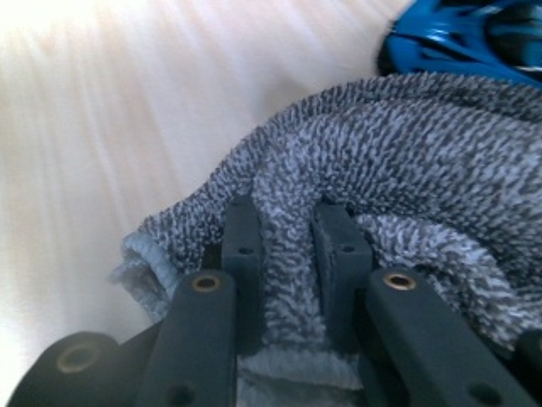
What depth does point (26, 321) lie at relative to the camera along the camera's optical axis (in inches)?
4.94

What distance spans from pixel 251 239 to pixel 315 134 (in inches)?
1.32

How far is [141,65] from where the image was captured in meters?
0.17

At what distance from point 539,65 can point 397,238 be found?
6.6 centimetres

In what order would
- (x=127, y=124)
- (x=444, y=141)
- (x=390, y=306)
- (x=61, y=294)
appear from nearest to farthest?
(x=390, y=306) → (x=444, y=141) → (x=61, y=294) → (x=127, y=124)

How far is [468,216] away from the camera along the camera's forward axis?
86mm

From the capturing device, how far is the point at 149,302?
0.307 feet

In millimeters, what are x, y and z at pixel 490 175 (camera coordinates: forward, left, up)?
(84, -48, 6)

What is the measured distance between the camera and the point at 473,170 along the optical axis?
8.5 cm

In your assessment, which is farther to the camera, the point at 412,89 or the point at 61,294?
the point at 61,294

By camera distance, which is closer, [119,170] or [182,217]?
[182,217]

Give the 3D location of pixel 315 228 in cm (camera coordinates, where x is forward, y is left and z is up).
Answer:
(8.8, -1.1, -0.6)

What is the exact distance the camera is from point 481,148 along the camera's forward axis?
86mm

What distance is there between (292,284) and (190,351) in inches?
1.34

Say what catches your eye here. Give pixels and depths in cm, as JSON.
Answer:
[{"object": "grey speckled terry cloth", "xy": [434, 185], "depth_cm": 8.7}, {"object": "table", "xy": [61, 128], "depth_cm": 15.9}, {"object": "blue car", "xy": [502, 43], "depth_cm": 12.6}]

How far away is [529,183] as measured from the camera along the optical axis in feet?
0.27

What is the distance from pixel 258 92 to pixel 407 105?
0.259 ft

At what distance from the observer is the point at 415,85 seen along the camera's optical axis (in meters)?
0.10
